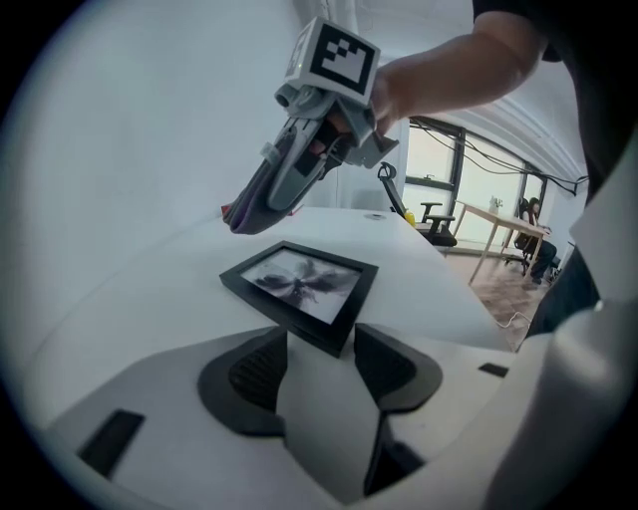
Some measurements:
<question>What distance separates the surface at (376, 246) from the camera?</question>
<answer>25.2 centimeters</answer>
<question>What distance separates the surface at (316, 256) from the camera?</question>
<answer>20.3 centimeters</answer>
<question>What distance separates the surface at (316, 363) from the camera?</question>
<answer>9.2 centimeters</answer>
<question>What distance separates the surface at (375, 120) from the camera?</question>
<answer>11.0 centimeters</answer>
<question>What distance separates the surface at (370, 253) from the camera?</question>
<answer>23.1 centimeters</answer>
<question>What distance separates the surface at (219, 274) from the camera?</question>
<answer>17.9 centimeters</answer>
